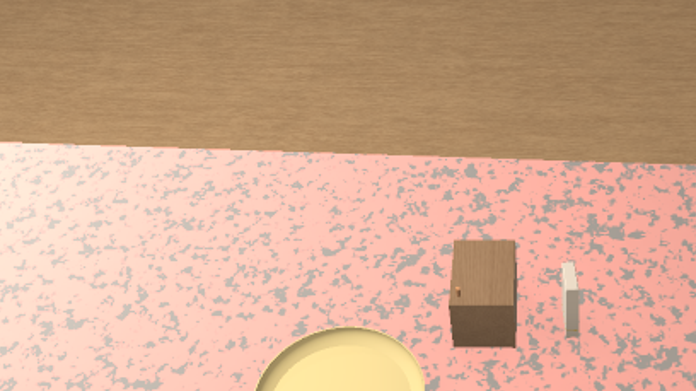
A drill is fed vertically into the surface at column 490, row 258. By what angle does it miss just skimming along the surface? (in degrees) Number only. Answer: 90
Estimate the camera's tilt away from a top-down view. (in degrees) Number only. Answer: 48
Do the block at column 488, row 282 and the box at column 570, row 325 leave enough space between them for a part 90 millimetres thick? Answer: no
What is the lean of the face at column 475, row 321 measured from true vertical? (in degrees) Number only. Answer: 0
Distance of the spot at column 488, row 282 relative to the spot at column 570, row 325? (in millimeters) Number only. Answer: 96
